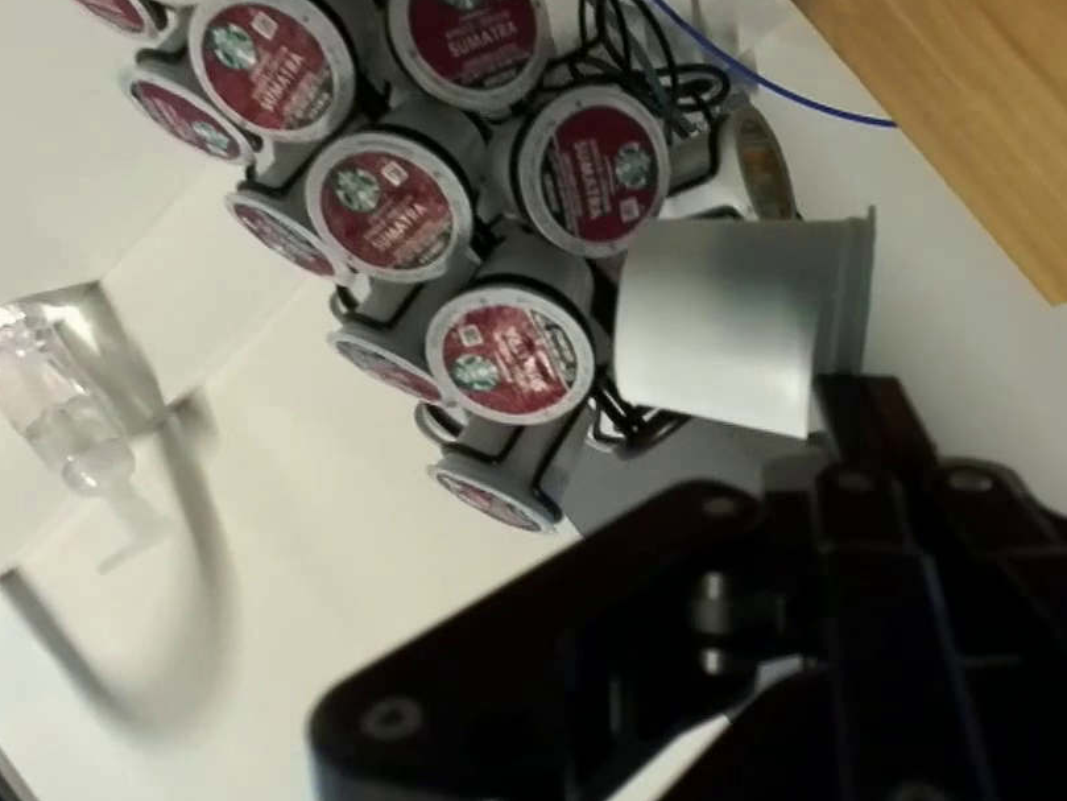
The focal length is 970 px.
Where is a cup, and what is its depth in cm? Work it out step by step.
Pixel: (743, 297)
Edges: (618, 305), (865, 327)
Span in pixels = sqrt((865 - 618)^2 + (327 - 305)^2) = 248 px
True span: about 4.6 cm
Depth = focal length * true span / span in pixels = 970 * 4.6 / 248 = 18.0 cm
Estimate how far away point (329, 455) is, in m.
0.700
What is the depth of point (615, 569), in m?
0.106
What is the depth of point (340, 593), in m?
0.718
